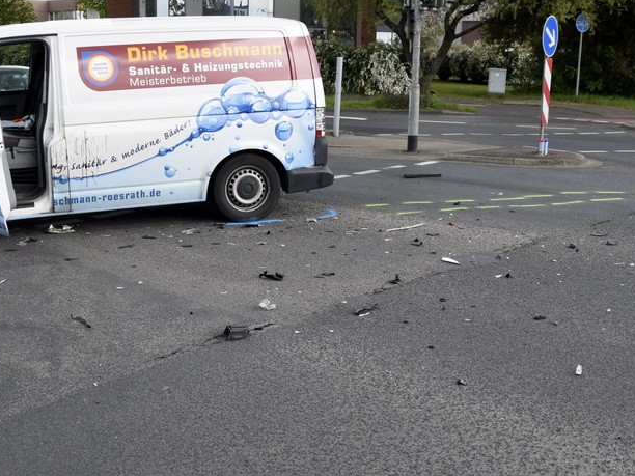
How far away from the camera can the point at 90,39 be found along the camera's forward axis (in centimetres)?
889

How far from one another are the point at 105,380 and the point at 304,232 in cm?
448

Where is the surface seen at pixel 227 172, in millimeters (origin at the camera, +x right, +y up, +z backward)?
(-977, 711, -9848)

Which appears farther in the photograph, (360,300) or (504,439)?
(360,300)

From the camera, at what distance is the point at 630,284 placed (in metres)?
7.58

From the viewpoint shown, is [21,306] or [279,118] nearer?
[21,306]

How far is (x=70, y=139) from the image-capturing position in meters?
8.82

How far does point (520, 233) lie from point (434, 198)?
242 centimetres

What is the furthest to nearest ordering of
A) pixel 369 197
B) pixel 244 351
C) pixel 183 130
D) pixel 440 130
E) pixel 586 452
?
pixel 440 130 > pixel 369 197 > pixel 183 130 > pixel 244 351 > pixel 586 452

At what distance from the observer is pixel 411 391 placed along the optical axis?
203 inches

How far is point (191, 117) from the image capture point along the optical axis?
9408 mm

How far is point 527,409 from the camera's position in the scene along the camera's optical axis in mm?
4945

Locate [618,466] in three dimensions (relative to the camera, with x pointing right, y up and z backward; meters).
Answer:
(1.40, -1.06, -4.29)

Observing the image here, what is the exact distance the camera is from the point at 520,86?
1658 inches

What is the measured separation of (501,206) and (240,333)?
19.4 ft

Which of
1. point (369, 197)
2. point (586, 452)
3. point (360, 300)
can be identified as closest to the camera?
point (586, 452)

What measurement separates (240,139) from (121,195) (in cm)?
142

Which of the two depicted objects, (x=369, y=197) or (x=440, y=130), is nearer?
(x=369, y=197)

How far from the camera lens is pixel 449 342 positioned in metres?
6.04

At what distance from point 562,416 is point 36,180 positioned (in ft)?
20.7

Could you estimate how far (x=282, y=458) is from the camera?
4281mm

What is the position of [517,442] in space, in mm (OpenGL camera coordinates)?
(984, -1009, -4516)

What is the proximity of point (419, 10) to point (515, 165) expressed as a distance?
359 cm
